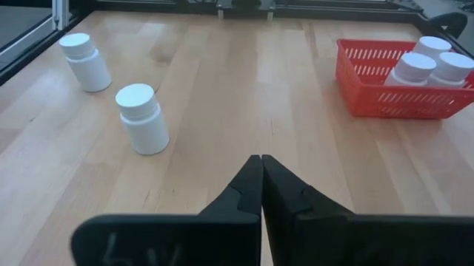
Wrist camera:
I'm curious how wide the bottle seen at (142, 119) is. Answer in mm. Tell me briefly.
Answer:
Looks like 38 mm.
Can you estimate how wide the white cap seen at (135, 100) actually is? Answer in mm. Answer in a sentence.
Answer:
It's about 32 mm across.
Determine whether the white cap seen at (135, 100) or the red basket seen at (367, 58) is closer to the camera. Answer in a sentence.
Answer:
The white cap is closest.
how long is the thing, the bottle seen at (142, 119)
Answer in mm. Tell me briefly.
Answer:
Around 76 mm long.
